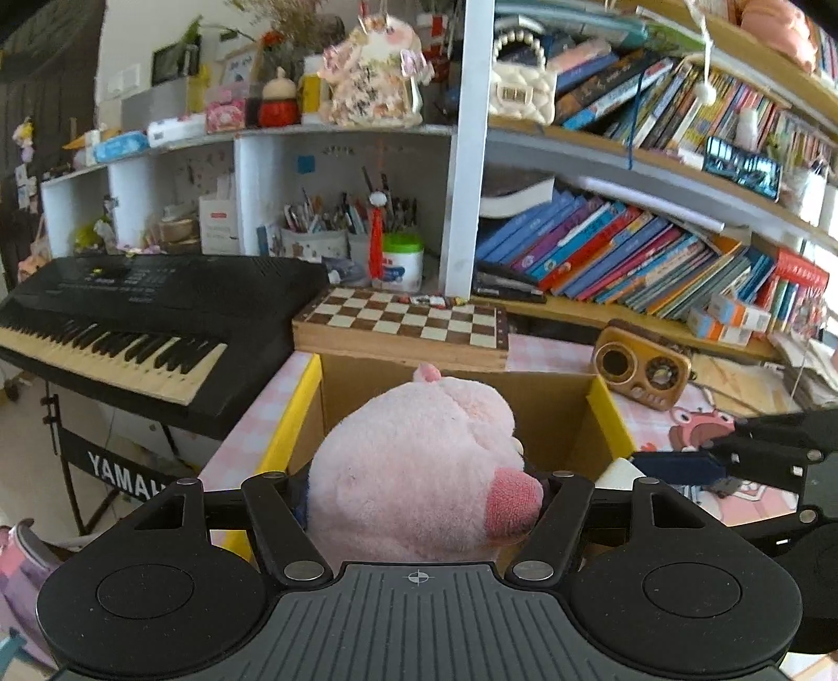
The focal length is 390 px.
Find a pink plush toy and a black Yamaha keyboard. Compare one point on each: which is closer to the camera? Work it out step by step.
Pink plush toy: at (420, 476), depth: about 9.7 cm
Black Yamaha keyboard: at (178, 341), depth: about 49.0 cm
Comparison: 9.7 < 49.0
Answer: pink plush toy
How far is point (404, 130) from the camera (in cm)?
52.2
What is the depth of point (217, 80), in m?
0.676
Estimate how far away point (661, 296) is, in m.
0.626
